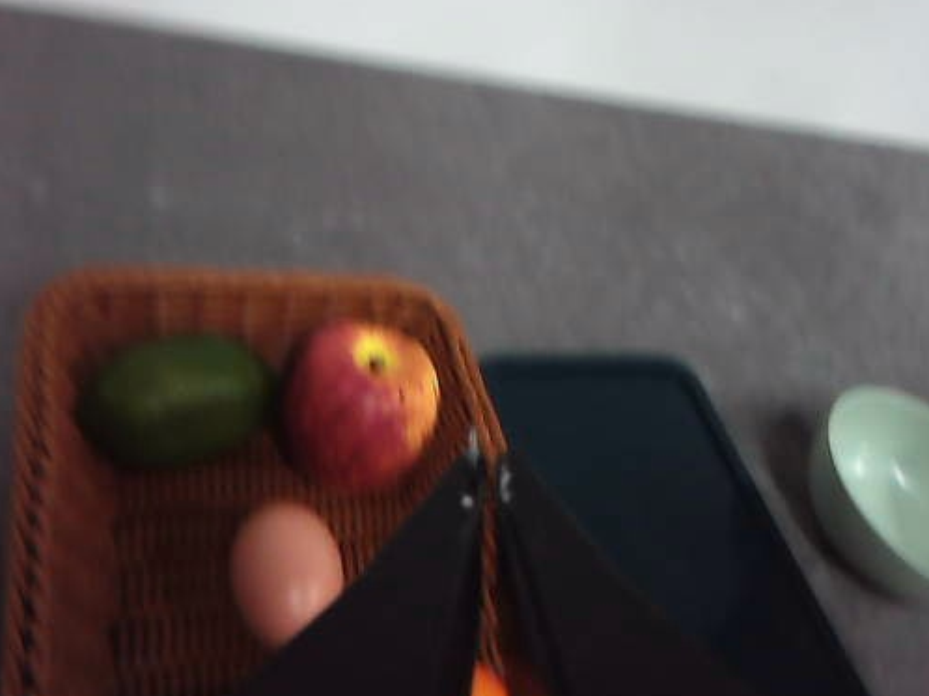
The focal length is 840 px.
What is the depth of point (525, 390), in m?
0.508
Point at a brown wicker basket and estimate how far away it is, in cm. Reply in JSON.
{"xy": [122, 626], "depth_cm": 33.0}
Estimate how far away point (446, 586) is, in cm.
8.8
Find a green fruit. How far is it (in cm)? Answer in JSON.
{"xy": [176, 402], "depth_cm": 35.1}
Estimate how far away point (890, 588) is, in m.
0.495
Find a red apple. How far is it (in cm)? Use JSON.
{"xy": [362, 392], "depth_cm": 36.5}
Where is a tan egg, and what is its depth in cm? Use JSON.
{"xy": [288, 566], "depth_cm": 33.1}
